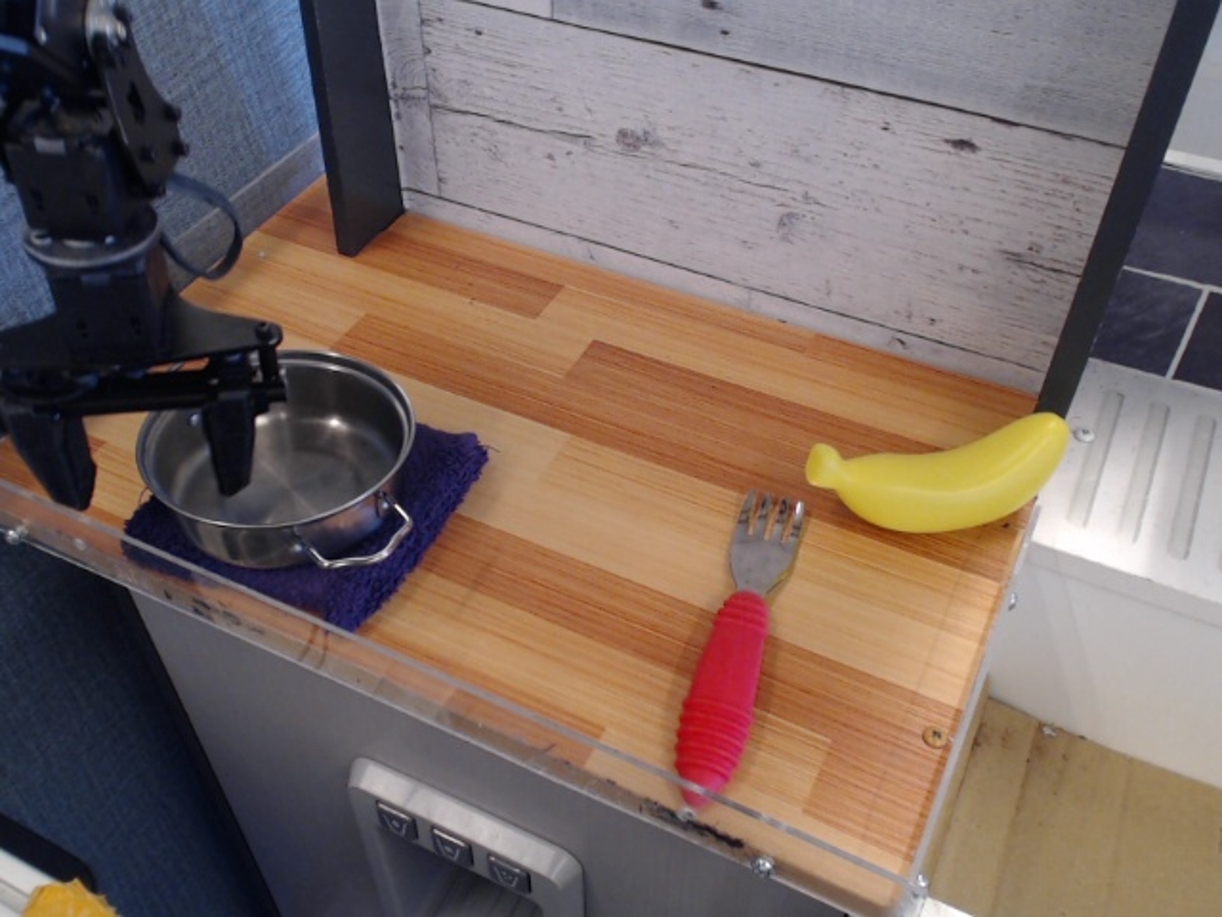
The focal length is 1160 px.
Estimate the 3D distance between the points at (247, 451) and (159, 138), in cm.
11.4
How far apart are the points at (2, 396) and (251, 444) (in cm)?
8.1
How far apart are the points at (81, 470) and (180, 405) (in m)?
0.05
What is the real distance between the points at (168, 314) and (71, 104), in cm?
7.9
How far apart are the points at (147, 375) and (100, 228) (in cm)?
7.1
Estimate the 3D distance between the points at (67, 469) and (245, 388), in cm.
6.9
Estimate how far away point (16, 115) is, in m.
0.34
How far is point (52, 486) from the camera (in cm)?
40.5
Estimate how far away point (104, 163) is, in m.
0.33
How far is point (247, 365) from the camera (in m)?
0.40
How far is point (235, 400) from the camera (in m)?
0.40
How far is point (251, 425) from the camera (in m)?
0.41
